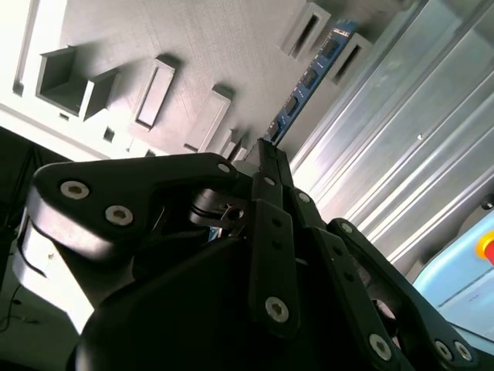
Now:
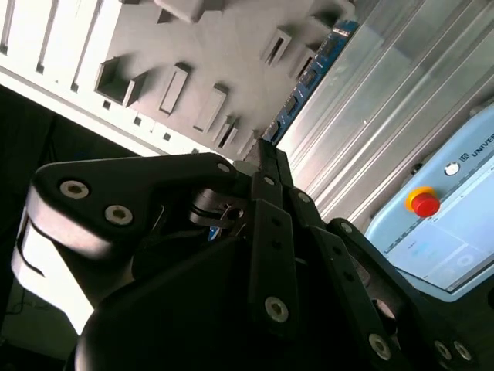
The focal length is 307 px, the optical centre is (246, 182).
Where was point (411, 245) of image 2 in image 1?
[474, 297]
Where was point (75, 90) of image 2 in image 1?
[19, 92]
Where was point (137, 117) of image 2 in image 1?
[107, 131]
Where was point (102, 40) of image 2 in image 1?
[51, 21]
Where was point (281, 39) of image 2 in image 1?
[315, 18]
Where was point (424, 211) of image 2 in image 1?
out of view
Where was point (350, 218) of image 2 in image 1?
[389, 259]
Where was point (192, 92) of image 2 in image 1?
[182, 96]
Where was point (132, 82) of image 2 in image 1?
[90, 82]
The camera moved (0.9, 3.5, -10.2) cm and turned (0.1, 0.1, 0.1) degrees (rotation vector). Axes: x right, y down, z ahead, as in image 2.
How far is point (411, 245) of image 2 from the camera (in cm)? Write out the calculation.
Match in image 1: (474, 297)
Lens distortion: small
Corrected for the turn = (474, 297) rotated by (-0.1, -0.1, -0.1) degrees = (474, 297)
Shift in x = 474 - 411 = 63 px
Pixels from centre = 474 - 246 = 228 px
Depth = (focal length · move right - pixels from centre · move ahead) / shift = (307 · 0.9 - 228 · (-10.2)) / 63 = (276.3 - (-2325.6)) / 63 = 2601.9 / 63 = 41.3 cm
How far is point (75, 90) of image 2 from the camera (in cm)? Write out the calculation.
Match in image 1: (19, 92)
Lens distortion: small
Corrected for the turn = (19, 92) rotated by (-0.1, -0.1, -0.1) degrees = (18, 93)
Shift in x = 18 - 75 = -57 px
Pixels from centre = 18 - 246 = -228 px
Depth = (focal length · move right - pixels from centre · move ahead) / shift = (307 · 0.9 - (-228) · (-10.2)) / (-57) = (276.3 - 2325.6) / (-57) = -2049.3 / (-57) = 36.0 cm
